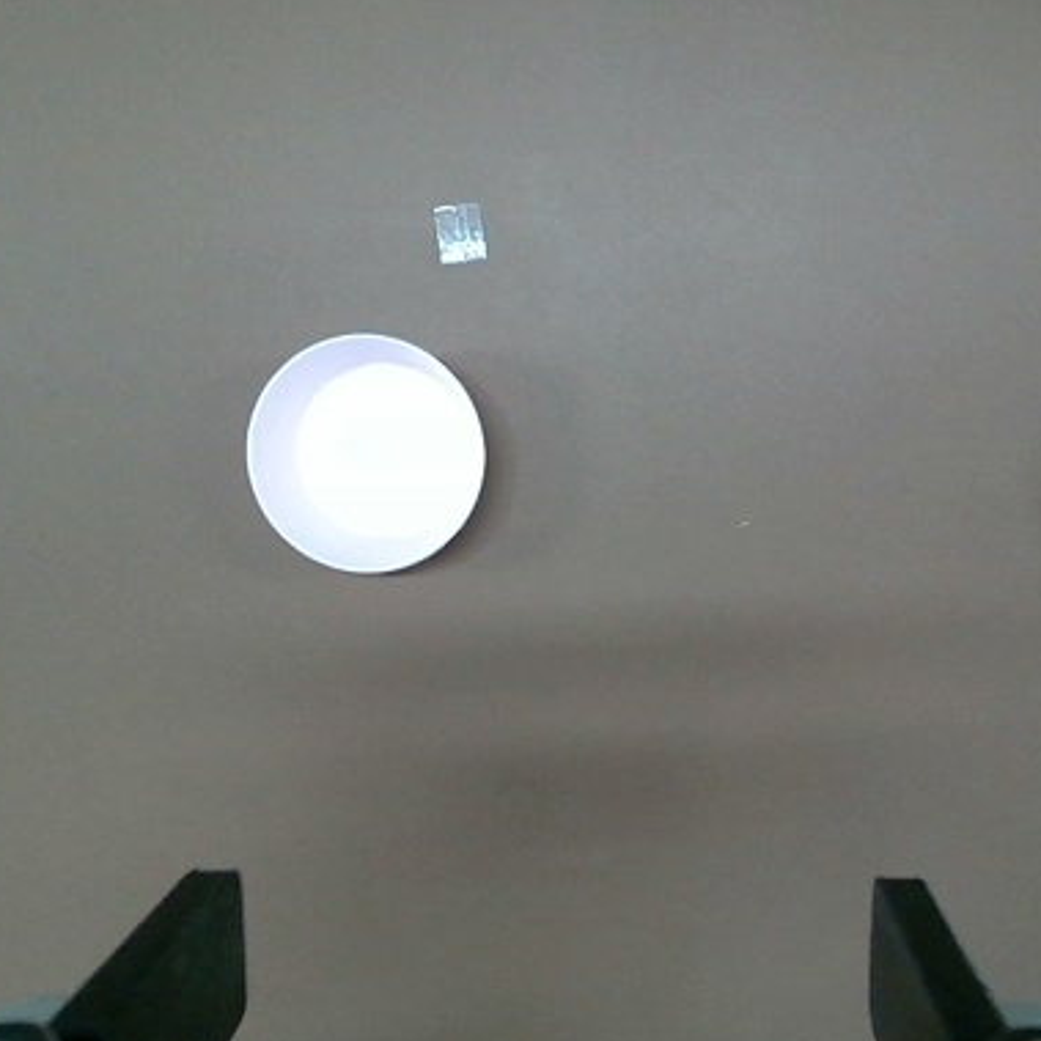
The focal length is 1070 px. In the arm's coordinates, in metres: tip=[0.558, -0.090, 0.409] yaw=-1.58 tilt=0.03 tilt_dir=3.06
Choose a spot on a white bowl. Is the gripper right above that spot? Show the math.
White bowl: pixel (366, 449)
Where the gripper would land: (612, 521)
Gap right in the picture ≈ -0.131 m
Gap up in the picture ≈ 0.042 m
Picture right, in the arm's axes = (cos(yaw), sin(yaw)) = (cos(-1.58), sin(-1.58)) = (-0.009, -1.000)
Picture up, in the arm's axes = (-sin(yaw), cos(yaw)) = (1.000, -0.009)
Move = gap right × picture right + gap up × picture up = -0.131 × (-0.009, -1.000) + 0.042 × (1.000, -0.009) = (0.043, 0.131) m
Target = tip + move = (0.558, -0.090) + (0.043, 0.131) = (0.601, 0.041) m
Distance to move = √(0.043² + 0.131²) = 0.138 m
Lined up (within 0.02 m)? 0.138 ≥ 0.02, so no
